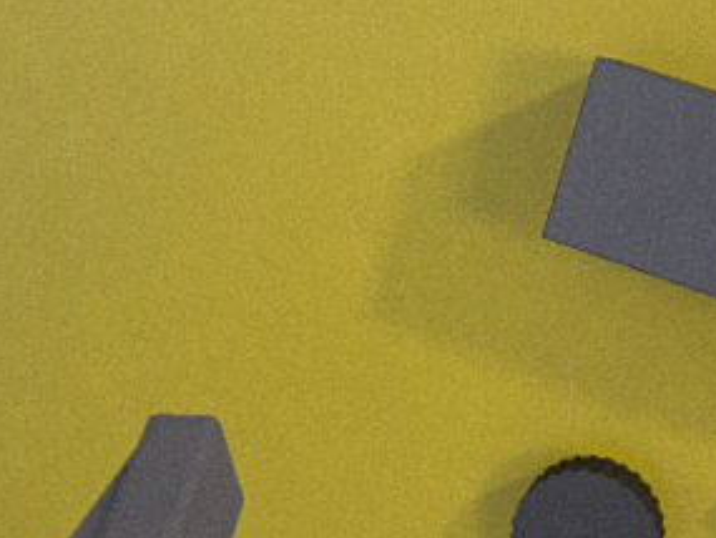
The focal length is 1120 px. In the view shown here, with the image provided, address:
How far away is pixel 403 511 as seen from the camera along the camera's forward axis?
1.481 feet

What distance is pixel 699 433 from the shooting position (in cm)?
39.9

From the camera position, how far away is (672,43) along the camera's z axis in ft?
1.253

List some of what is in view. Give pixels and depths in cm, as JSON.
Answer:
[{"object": "cap", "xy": [589, 534], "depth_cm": 40.3}]

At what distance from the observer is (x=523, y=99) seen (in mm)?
406
